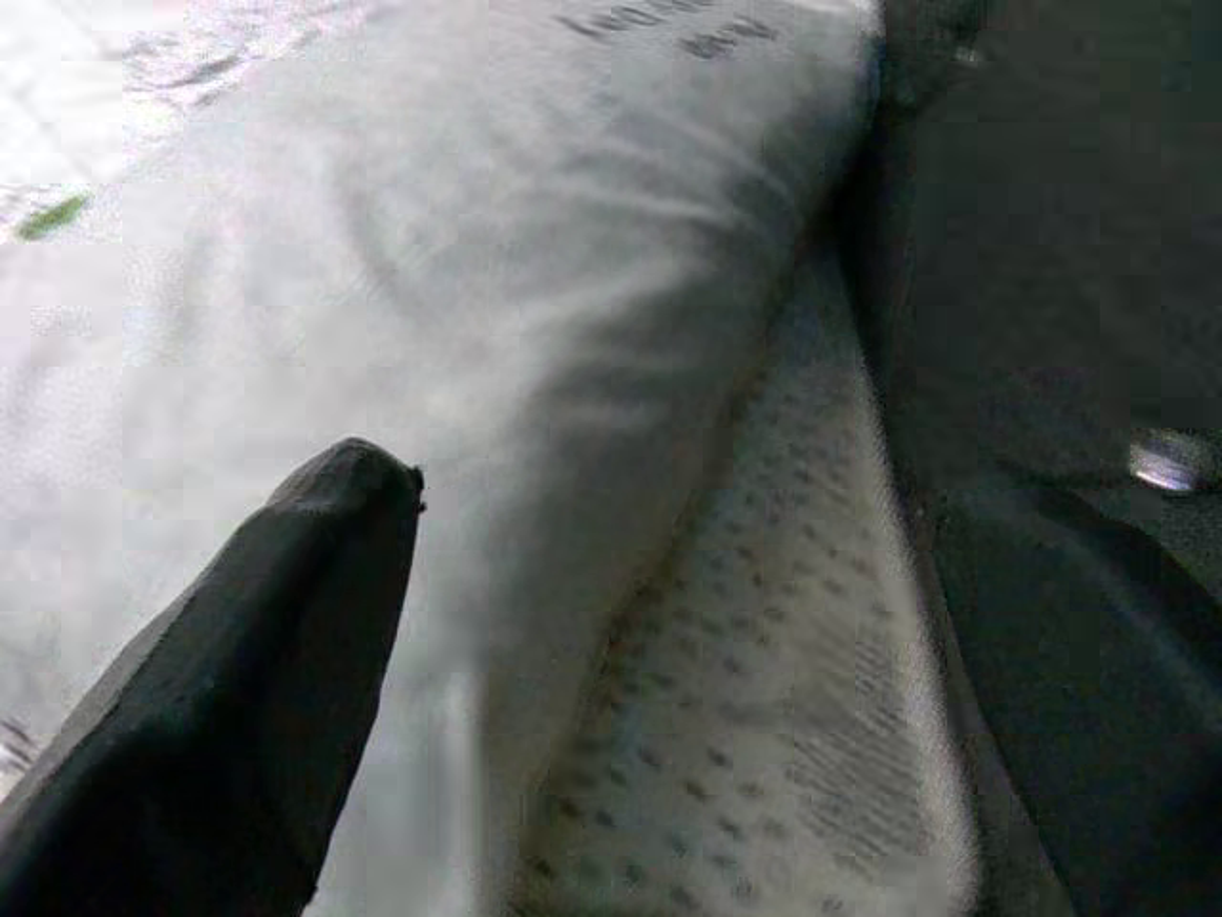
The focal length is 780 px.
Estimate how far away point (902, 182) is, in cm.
43.8
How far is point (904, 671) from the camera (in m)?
0.342
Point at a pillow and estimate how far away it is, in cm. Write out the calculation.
Pixel: (482, 237)
Edge pixels: (81, 217), (684, 506)
Span in pixels = √((684 − 81)² + (506 − 217)²) = 669 px
Real span ≈ 26.1 cm
Depth = focal length × real span ÷ span in pixels = 780 × 26.1 ÷ 669 = 30.4 cm
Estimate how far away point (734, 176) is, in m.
0.368
